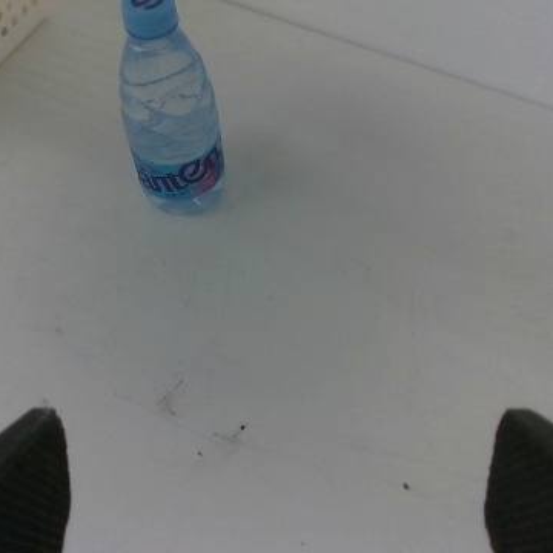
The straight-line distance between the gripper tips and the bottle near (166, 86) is 35.9 centimeters.
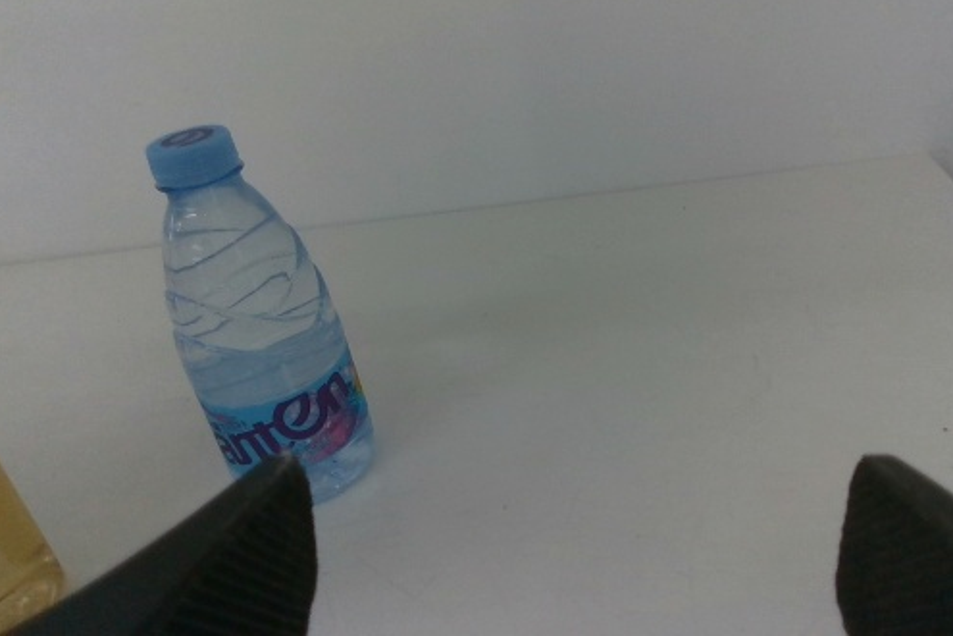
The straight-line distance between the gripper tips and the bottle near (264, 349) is 25.0 centimeters.
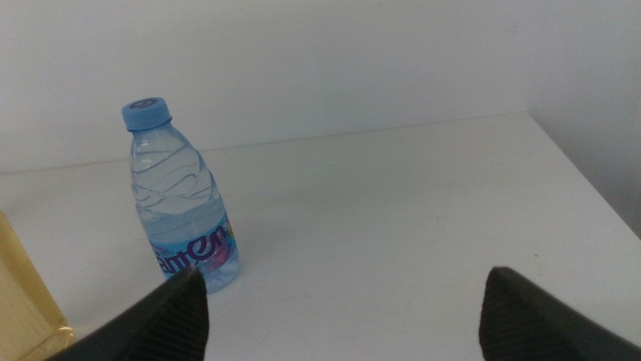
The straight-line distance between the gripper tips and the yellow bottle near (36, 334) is 31.9 centimeters.
